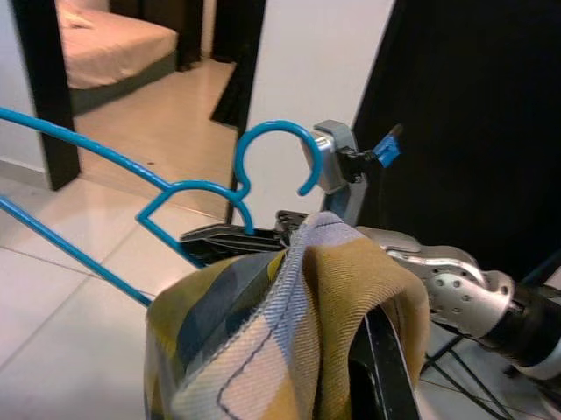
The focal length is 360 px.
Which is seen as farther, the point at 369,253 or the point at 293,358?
the point at 369,253

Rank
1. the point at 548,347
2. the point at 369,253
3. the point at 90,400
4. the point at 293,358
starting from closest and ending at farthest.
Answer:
the point at 293,358 → the point at 369,253 → the point at 548,347 → the point at 90,400

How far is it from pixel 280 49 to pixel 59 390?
1.007 m

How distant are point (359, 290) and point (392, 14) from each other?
952 millimetres

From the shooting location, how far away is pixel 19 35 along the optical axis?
104.1 cm

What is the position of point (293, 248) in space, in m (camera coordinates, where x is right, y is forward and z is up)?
(0.002, 0.082, -0.009)

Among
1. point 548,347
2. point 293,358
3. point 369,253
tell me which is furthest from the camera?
point 548,347

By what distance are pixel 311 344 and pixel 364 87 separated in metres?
0.962

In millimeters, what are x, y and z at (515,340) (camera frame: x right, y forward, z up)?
(174, 266, -99)

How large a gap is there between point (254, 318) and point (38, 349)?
110.9 cm

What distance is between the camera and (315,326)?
7.1 centimetres

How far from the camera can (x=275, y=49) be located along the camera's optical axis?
0.932m

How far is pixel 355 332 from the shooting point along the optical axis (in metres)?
0.072

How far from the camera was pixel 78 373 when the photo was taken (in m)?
0.888

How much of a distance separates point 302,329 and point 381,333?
0.019 meters

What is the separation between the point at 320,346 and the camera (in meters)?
0.070

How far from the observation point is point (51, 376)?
2.880 feet

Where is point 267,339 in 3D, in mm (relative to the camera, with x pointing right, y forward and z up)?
(-3, 63, -23)

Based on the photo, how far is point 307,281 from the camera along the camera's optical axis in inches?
3.04

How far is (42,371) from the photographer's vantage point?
0.883 m

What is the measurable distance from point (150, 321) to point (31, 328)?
1.049m

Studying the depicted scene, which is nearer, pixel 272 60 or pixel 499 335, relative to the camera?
pixel 499 335

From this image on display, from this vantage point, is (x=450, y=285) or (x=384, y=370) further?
(x=450, y=285)
